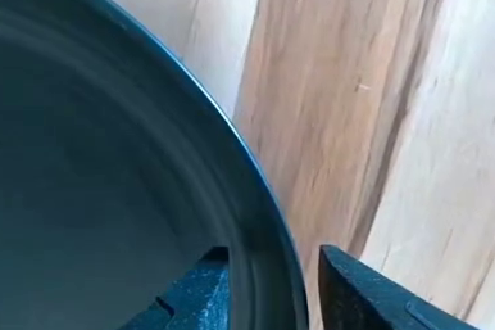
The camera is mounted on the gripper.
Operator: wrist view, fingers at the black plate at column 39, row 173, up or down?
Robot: Up.
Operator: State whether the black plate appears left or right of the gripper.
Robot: Left.
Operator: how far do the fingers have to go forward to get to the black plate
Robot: 2.1 centimeters.
